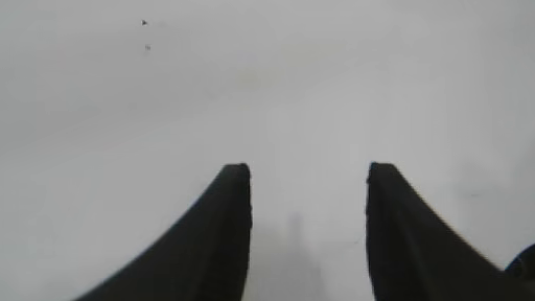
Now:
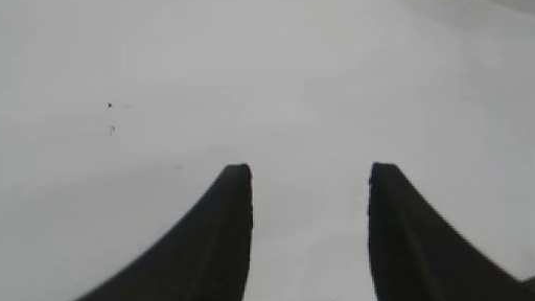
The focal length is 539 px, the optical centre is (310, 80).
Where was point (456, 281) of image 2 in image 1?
on the gripper
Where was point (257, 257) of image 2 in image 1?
[256, 212]
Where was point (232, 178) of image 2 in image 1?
on the gripper
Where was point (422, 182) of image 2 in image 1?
[421, 138]
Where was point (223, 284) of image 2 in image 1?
on the gripper
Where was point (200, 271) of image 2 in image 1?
on the gripper
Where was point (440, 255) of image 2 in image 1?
on the gripper
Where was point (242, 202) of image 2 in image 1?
on the gripper
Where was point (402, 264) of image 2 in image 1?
on the gripper
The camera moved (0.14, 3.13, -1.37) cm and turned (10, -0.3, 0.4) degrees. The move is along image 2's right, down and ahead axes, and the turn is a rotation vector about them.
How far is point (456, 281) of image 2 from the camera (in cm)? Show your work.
In image 1: it moves with the camera, so can't triangulate
Estimated depth: about 7.6 cm
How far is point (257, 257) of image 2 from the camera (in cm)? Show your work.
In image 1: (256, 212)
Lens distortion: small
Corrected for the turn = (256, 212) rotated by (-10, 0.3, -0.4) degrees = (257, 318)
Disparity in y = 318 - 257 = 61 px
Pixels from centre = 318 - 80 = 238 px
Depth = (focal length * move down - pixels from centre * move ahead) / disparity = (539 * 3.13 - 238 * (-1.37)) / 61 = (1687.07 - (-326.06)) / 61 = 2013.13 / 61 = 33.0 cm
